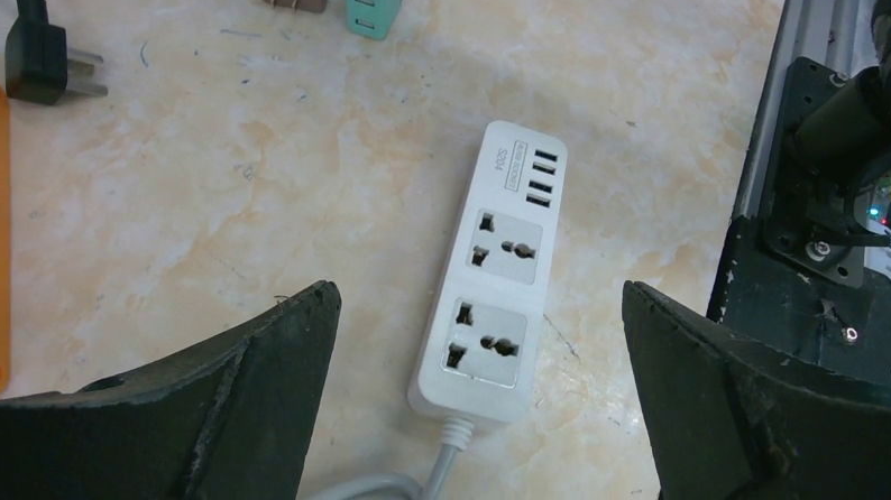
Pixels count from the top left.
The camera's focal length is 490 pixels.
> Left or right: in which direction does the plug near (49, 68) need to move to be horizontally centred, with the camera kept still?
right
> right or left: to end up in the horizontal centre of the frame, which way does the orange power strip near (3, 163) move?
right
> Taking the orange power strip near (3, 163) as the reference point, is the white power strip near (472, 381) to the right or to the left in the picture?
right
> Assuming the white power strip near (472, 381) stays put, should the orange power strip near (3, 163) be carried down or up in the picture to reach it?
down
